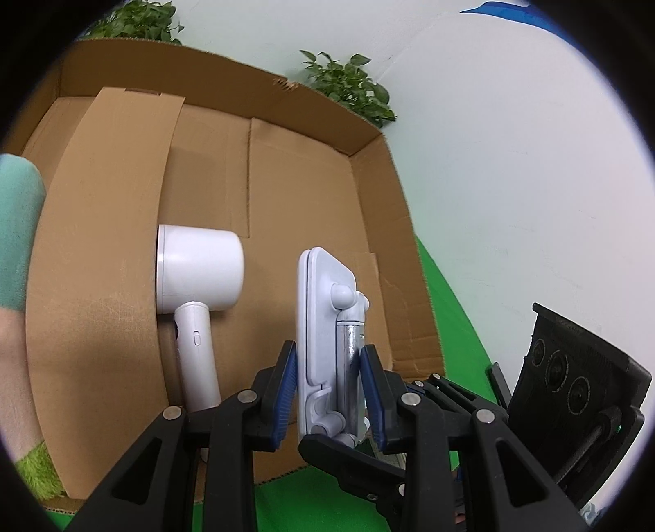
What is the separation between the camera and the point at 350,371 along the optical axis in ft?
0.376

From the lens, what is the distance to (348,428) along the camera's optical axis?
108 mm

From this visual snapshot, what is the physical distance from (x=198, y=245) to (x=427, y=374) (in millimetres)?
256

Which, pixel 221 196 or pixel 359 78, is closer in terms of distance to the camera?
pixel 221 196

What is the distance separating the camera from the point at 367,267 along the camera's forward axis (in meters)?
0.302

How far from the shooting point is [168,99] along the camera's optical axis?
0.392 feet

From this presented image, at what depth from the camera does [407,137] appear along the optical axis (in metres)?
0.759

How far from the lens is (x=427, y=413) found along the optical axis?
66 millimetres

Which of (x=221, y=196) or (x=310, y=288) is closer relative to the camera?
(x=310, y=288)

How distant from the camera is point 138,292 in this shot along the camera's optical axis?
0.308 ft

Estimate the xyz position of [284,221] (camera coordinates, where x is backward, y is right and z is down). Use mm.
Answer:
(-240, -43, -60)

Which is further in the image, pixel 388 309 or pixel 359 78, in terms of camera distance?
pixel 359 78

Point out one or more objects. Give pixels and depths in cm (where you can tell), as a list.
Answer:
- white hair dryer [192,294]: 12.8 cm
- wide open cardboard box [369,143]: 32.5 cm
- folded pale blue-grey phone stand [327,327]: 11.4 cm
- plush toy [16,287]

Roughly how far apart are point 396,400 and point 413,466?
29mm

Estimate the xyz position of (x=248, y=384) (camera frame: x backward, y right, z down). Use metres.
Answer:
(-0.172, -0.061, 0.077)

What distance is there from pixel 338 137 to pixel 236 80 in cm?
16.2

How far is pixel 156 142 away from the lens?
0.112m
